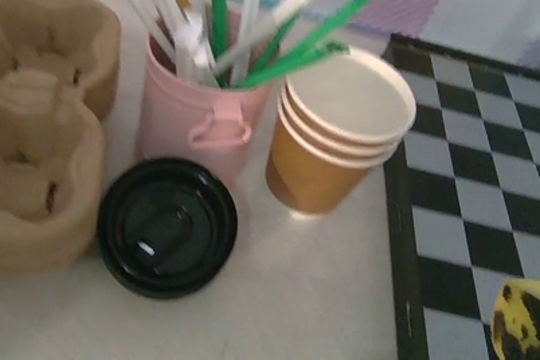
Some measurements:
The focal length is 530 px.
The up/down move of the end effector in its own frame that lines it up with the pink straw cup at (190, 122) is 4 inches down.
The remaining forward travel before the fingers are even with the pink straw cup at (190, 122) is 10 inches.
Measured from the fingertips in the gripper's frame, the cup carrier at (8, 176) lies 6 inches left, 5 inches down and 9 inches forward.
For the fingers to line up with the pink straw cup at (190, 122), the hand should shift 1 inch left.
